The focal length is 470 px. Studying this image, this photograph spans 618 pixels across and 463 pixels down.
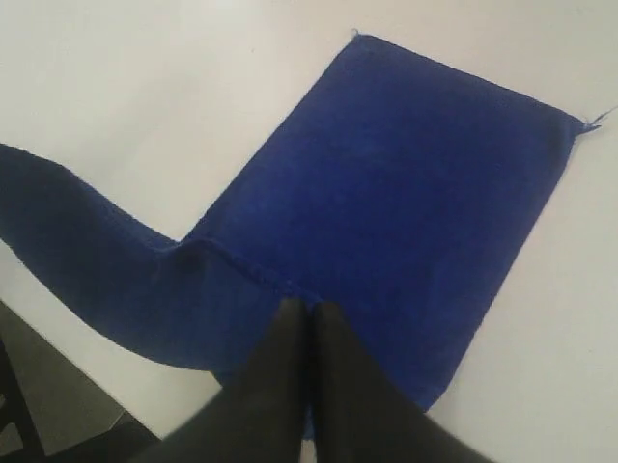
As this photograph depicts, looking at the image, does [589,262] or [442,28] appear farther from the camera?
[442,28]

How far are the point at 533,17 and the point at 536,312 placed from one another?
37.9 centimetres

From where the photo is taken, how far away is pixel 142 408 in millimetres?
421

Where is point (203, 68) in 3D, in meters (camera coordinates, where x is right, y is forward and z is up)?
(-0.136, 0.622, 0.187)

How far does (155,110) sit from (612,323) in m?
0.534

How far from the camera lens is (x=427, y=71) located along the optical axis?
0.554 metres

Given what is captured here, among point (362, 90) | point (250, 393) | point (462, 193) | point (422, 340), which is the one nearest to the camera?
point (250, 393)

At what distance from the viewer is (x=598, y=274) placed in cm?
43.3

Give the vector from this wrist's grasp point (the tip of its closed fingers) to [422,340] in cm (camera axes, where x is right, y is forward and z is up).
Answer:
(10.0, 29.6, -8.1)

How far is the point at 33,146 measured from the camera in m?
0.589

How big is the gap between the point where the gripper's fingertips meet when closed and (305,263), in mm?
343

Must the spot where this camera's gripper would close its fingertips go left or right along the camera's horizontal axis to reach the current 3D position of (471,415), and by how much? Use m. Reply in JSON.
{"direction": "right", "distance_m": 0.133}

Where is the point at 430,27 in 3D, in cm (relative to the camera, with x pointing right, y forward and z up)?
(15.5, 61.0, 23.4)

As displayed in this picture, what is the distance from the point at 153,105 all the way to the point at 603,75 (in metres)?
0.530

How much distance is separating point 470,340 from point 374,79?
313mm

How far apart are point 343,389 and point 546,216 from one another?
17.76 inches

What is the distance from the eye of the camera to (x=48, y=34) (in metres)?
0.692

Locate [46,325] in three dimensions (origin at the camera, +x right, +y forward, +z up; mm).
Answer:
(-256, 470, -112)

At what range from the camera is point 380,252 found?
45.9 centimetres

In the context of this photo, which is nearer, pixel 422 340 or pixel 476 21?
pixel 422 340

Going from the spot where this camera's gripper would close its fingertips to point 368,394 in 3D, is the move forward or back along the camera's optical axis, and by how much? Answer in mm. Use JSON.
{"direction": "back", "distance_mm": 44}

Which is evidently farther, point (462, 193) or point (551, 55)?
point (551, 55)

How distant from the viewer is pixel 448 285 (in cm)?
43.5

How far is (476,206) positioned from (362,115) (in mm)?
165

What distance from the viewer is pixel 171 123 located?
22.84 inches

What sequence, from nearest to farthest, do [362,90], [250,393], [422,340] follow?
1. [250,393]
2. [422,340]
3. [362,90]

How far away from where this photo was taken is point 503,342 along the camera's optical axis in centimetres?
41.5
